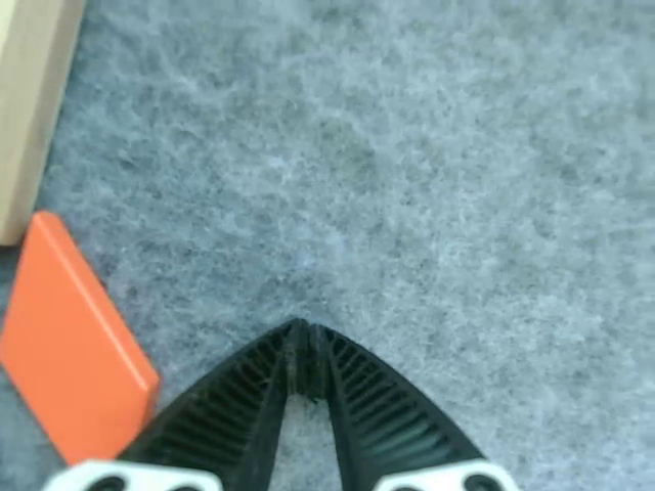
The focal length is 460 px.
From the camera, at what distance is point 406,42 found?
134mm

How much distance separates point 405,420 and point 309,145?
8.1cm

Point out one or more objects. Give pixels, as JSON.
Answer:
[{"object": "orange parallelogram", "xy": [72, 339]}]

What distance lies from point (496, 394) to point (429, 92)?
0.094 meters

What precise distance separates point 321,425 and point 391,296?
0.045 meters

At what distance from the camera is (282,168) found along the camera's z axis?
135 mm

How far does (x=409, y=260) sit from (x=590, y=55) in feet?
0.263

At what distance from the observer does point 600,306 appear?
14.3 cm

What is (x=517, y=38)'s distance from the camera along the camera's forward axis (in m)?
0.135

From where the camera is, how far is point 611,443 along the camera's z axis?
14.7cm

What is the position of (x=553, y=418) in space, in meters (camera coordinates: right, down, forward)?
(0.066, 0.054, 0.144)

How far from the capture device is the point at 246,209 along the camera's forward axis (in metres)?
0.136

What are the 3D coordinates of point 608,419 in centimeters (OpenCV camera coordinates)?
(8.4, 5.5, 14.6)

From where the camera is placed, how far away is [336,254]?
13.8cm

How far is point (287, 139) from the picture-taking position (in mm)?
134
